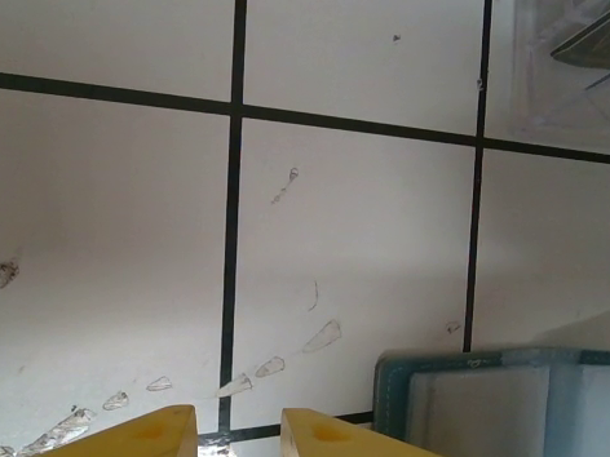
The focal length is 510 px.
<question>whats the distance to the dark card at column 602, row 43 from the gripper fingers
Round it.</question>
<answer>~20 centimeters</answer>
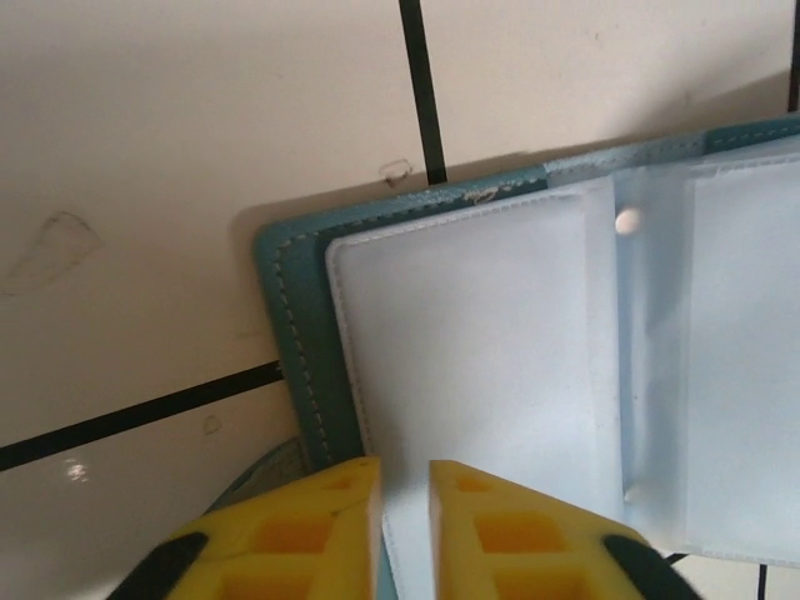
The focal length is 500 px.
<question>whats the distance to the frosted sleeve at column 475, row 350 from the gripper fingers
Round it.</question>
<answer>~3 centimeters</answer>
